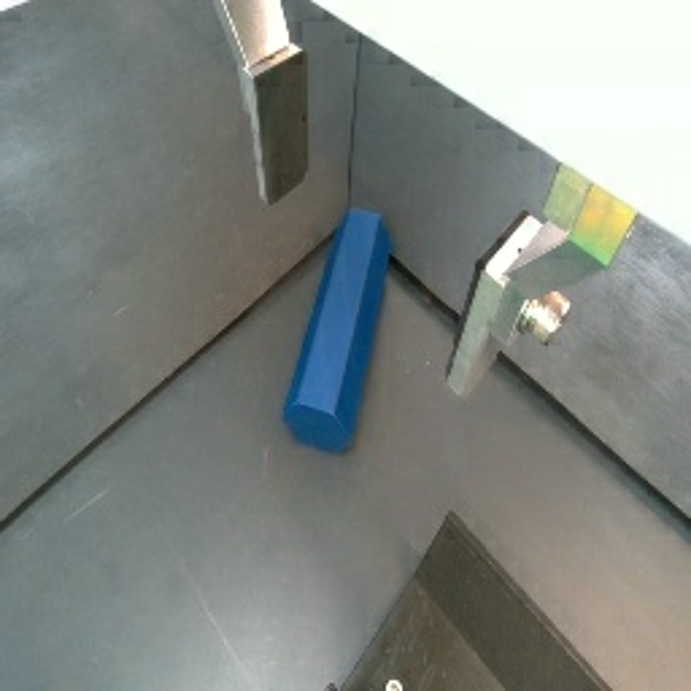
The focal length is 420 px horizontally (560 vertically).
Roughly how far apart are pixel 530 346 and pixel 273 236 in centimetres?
22.0

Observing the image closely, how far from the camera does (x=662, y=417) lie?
0.925ft

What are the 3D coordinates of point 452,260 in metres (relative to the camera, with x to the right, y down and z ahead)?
(0.096, -0.055, 0.354)

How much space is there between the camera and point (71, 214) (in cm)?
29.0

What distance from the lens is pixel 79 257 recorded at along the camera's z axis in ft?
0.964

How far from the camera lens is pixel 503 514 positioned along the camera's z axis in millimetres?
286

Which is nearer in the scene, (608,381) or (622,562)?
(622,562)

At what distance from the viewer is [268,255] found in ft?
1.202

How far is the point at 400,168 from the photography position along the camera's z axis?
37.9 centimetres

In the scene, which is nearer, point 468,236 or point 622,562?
point 622,562

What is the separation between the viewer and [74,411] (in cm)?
29.6

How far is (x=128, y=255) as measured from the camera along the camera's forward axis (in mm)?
309

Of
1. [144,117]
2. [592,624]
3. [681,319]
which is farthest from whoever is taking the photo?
[144,117]

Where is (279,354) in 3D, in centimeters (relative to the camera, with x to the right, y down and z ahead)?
(-4.7, 0.4, 34.6)

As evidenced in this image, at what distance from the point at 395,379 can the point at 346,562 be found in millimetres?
113

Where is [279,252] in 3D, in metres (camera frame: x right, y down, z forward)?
(-0.051, -0.063, 0.371)

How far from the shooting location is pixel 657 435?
283 millimetres

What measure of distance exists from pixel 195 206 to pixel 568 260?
0.973 feet

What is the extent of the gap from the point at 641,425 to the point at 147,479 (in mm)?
345

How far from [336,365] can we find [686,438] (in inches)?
9.22

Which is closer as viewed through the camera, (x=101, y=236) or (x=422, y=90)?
(x=101, y=236)

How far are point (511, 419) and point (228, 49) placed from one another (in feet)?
1.027

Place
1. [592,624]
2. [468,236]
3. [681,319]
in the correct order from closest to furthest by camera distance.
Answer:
[592,624], [681,319], [468,236]
